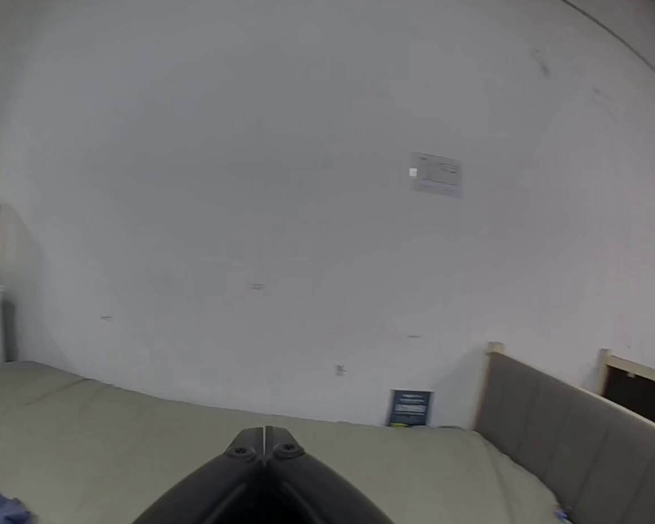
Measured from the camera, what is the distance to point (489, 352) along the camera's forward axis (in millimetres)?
1165

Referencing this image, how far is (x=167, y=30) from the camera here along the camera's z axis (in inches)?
46.34

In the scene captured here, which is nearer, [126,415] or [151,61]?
[126,415]

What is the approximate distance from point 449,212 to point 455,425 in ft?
2.874

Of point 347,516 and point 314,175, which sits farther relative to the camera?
point 314,175

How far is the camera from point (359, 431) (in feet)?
3.399

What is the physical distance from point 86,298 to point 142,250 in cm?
35.4

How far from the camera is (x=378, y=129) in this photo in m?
1.239

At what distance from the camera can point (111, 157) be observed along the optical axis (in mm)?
1132

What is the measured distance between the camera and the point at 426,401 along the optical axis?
3.917 ft

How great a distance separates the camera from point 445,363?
3.970 ft

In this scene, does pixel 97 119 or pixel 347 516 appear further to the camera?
pixel 97 119

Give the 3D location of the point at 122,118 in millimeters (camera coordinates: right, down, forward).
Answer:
(-874, -678, 1143)

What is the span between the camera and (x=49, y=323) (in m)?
1.070

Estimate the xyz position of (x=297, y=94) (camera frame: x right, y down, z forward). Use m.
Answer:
(-0.095, -0.694, 1.216)

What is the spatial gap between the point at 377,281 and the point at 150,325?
91.0cm

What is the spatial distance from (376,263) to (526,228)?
0.729 m

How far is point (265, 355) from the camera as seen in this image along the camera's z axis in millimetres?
1151

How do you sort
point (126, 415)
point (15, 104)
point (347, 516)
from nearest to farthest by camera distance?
point (347, 516) < point (126, 415) < point (15, 104)

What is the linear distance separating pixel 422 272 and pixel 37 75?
2.257 metres

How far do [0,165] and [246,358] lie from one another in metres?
1.750

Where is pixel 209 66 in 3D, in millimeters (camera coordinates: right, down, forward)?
(-471, -883, 1187)

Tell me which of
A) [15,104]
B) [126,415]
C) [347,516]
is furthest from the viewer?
[15,104]
